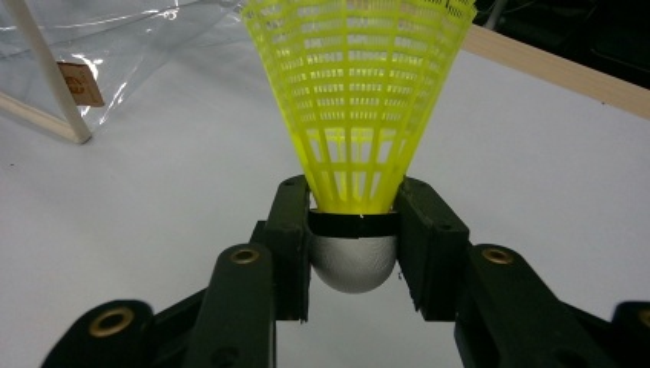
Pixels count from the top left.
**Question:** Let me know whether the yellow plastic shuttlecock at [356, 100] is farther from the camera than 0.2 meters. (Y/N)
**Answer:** N

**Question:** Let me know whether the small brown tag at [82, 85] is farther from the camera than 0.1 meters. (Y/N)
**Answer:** Y

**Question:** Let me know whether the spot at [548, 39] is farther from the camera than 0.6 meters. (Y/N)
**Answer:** Y

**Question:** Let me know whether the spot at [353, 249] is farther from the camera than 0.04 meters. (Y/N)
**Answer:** Y

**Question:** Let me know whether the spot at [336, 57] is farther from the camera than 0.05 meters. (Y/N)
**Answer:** Y

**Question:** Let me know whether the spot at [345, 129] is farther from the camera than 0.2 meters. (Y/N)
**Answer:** N

